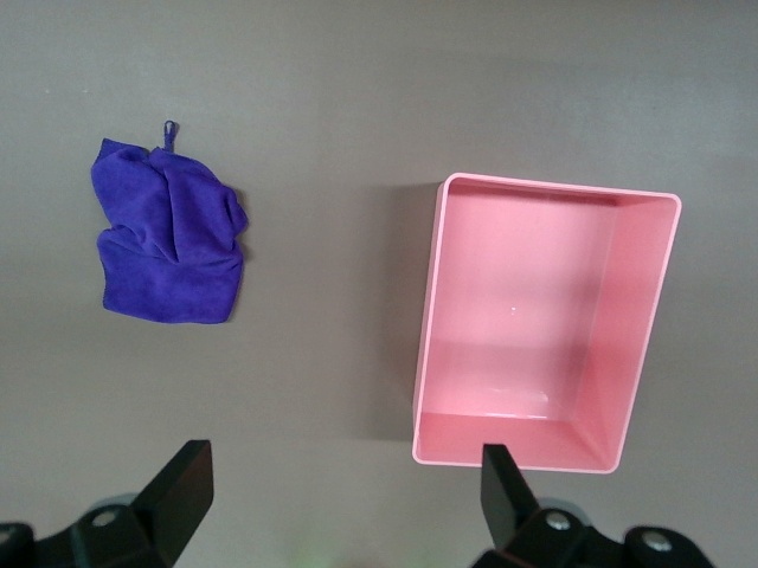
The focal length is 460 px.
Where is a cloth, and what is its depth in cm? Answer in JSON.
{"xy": [169, 233], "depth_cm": 50.4}
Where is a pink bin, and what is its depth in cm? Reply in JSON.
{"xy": [429, 320], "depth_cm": 49.2}
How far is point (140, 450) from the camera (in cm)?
62.1
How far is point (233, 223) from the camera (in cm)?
53.2
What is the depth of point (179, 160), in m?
0.522
